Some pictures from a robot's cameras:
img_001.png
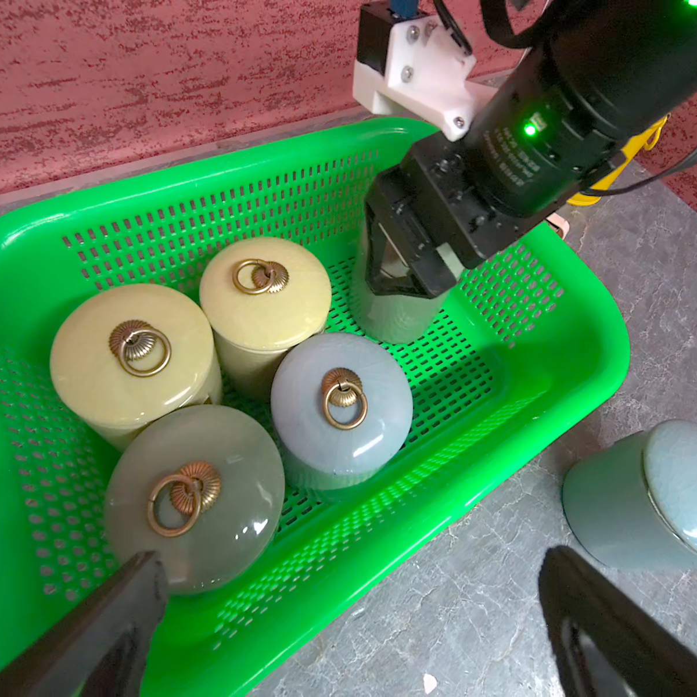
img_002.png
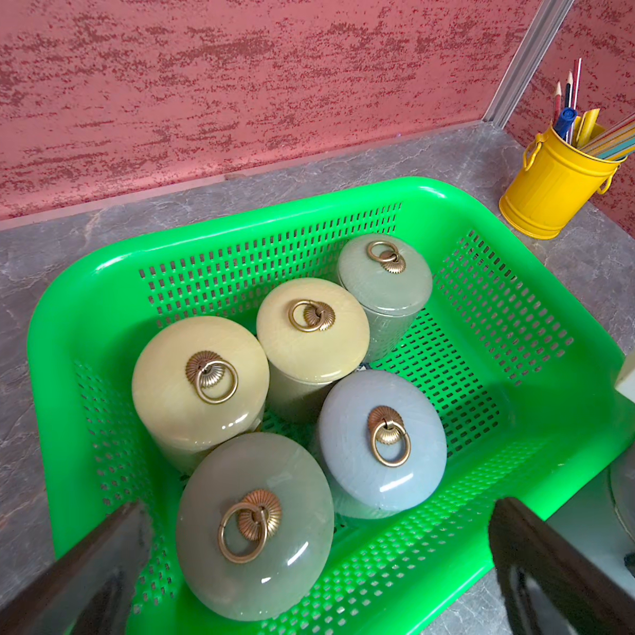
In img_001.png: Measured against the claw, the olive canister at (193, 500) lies left.
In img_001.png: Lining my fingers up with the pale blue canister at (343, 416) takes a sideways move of 0.5 centimeters left.
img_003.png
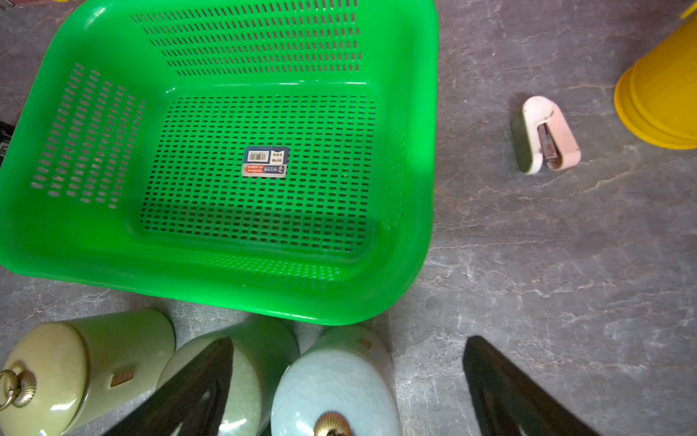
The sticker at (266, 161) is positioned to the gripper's left.
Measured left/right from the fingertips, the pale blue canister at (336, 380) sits 0.6 centimeters left.
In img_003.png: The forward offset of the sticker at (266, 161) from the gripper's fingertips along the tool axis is 22.0 centimeters.
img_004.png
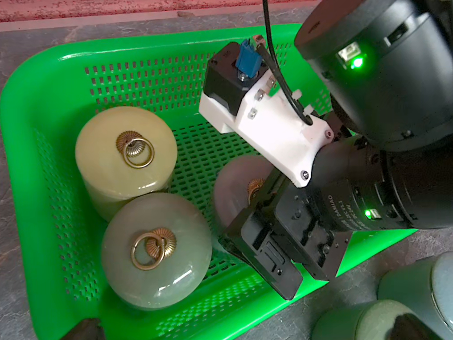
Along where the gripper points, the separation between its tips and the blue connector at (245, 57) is 12.5 centimeters.
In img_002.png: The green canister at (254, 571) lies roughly 10.0 centimeters from the fingertips.
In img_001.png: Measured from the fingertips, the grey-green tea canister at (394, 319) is 23.4 centimeters away.
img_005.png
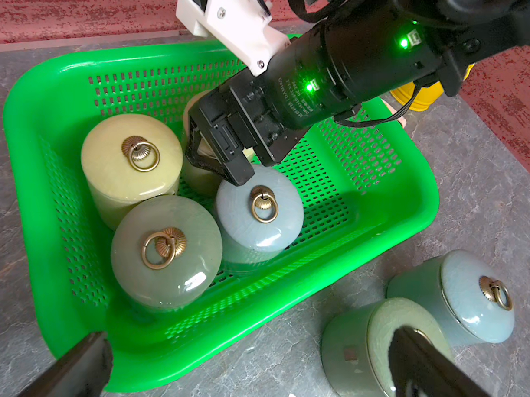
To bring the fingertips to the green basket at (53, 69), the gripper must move 17.2 centimeters left, 5.3 centimeters up and 20.7 centimeters forward.
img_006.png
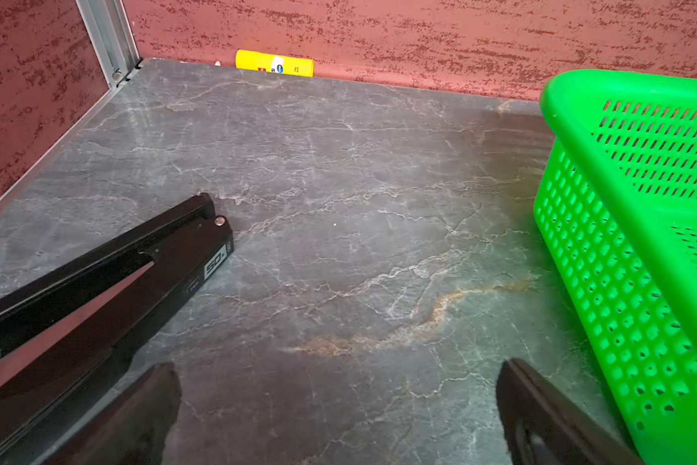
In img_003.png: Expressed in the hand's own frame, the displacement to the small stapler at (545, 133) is 18.5 centimeters right, 4.9 centimeters up and 17.3 centimeters forward.
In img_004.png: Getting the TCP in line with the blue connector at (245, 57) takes 0.1 centimeters left and 5.8 centimeters up.
